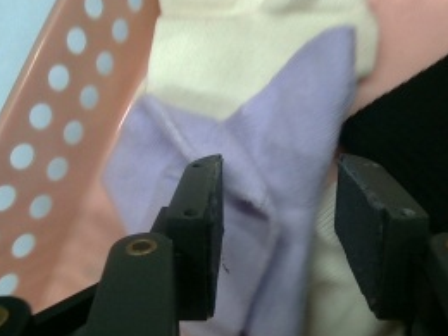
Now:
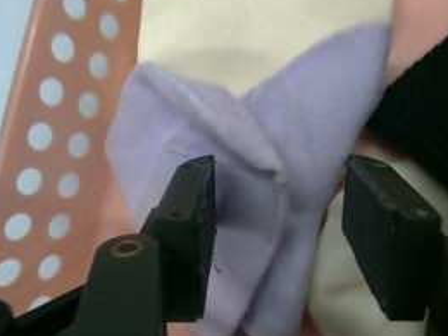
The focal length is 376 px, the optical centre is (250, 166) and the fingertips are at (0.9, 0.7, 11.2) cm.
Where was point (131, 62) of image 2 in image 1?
[138, 73]
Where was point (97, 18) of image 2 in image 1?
[111, 21]
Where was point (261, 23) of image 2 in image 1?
[261, 52]
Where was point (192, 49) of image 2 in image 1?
[198, 70]
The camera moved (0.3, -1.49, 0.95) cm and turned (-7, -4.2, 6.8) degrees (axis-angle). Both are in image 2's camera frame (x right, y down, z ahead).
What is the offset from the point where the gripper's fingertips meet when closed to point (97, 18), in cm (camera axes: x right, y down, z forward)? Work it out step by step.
Same point in image 1: (111, 21)
Lens distortion: small
Without the rotation = (111, 21) rotated by (7, 4.2, -6.8) degrees = (116, -13)
Shift in y = -13 - 18 = -31 px
Pixels from centre = -13 - 166 = -179 px
Depth = (focal length × move down - pixels from centre × move ahead) / shift = (376 × (-1.49) - (-179) × 0.95) / (-31) = (-560.24 - (-170.05)) / (-31) = -390.19 / (-31) = 12.6 cm
Right of the camera = (x - centre x) × depth / focal length = (97 - 250) × 12.6 / 376 = -5.1 cm
Down from the camera = (y - centre y) × depth / focal length = (18 - 166) × 12.6 / 376 = -5.0 cm
Offset = (right, down, depth) - fingertips = (-5.1, -5.0, 12.6) - (0.9, 0.7, 11.2) = (-6.0, -5.7, 1.4) cm
Between the fingers? no
